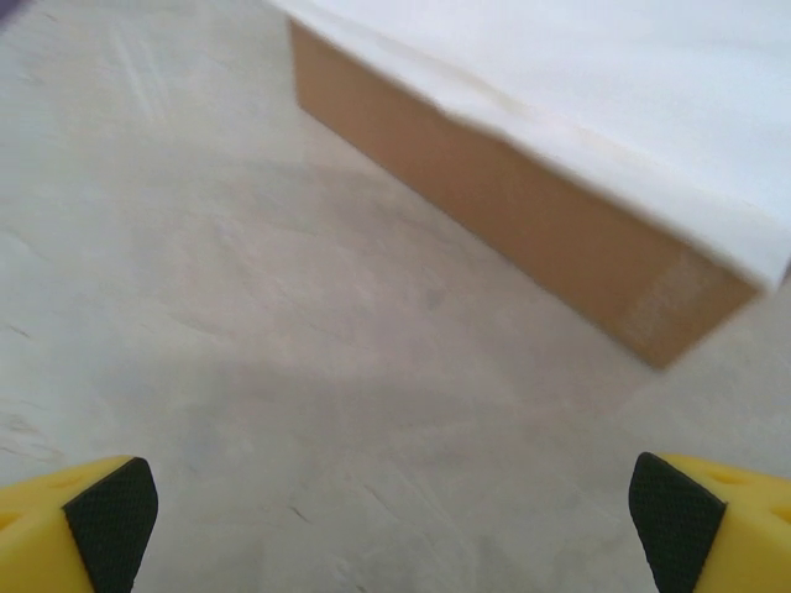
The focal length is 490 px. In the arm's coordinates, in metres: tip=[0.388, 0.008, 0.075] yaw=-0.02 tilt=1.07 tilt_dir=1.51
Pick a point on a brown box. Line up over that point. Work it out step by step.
Brown box: pixel (532, 234)
Spot straight below the gripper: (377, 534)
Offset right in the picture ≈ 0.052 m
Offset up in the picture ≈ 0.093 m
Picture right, in the arm's axes = (cos(yaw), sin(yaw)) = (cos(-0.02), sin(-0.02)) = (1.000, -0.020)
Picture up, in the arm's axes = (-sin(yaw), cos(yaw)) = (0.020, 1.000)
Move = offset right × picture right + offset up × picture up = 0.052 × (1.000, -0.020) + 0.093 × (0.020, 1.000) = (0.054, 0.092) m
New position = tip + move = (0.388, 0.008) + (0.054, 0.092) = (0.442, 0.100) m
Length of the move = √(0.054² + 0.092²) = 0.107 m
Lined up before the move (within 0.02 m)? 0.107 ≥ 0.02, so no
